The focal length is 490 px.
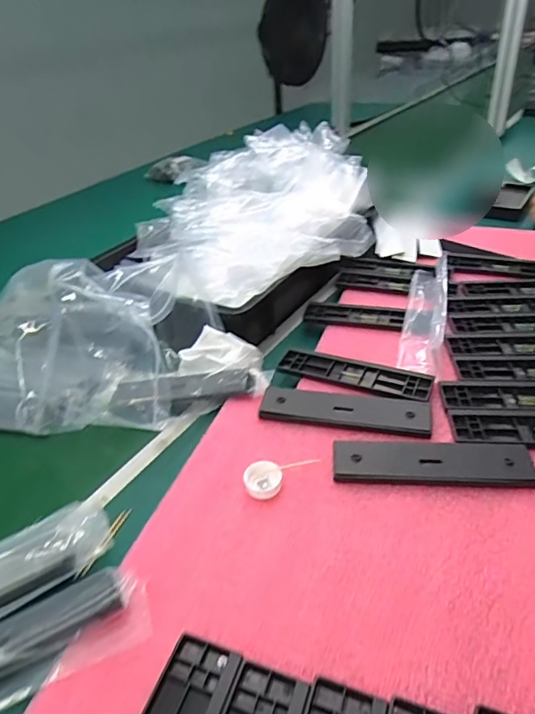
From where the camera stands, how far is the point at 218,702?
0.918 feet

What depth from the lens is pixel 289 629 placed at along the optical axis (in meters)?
0.314

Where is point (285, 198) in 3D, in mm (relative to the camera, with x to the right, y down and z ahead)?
(27, -236, 737)

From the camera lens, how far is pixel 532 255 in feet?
2.415

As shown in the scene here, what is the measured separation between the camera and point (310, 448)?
0.443 metres

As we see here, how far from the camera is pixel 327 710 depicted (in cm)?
27.3

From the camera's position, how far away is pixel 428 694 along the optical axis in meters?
0.279

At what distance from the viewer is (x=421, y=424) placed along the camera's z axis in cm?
44.2

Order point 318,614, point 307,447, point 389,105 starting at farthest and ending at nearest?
point 389,105, point 307,447, point 318,614

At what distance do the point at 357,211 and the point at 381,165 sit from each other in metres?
0.932

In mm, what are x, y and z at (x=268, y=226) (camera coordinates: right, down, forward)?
(1, -185, 699)

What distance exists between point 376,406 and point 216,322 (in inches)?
8.06

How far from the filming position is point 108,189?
4.510 feet

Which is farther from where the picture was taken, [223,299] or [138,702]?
[223,299]

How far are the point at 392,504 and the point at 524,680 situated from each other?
0.136 meters

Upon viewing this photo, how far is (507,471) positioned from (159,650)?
0.944ft

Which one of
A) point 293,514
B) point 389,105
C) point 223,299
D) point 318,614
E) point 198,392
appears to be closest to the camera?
point 318,614

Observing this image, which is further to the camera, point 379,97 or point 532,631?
point 379,97

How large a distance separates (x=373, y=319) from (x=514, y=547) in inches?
12.41

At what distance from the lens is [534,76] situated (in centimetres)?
157.2

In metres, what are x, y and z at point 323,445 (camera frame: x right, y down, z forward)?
(0.050, 0.079, 0.442)

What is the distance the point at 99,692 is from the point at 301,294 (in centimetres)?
54.9

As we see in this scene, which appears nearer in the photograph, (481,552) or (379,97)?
(481,552)
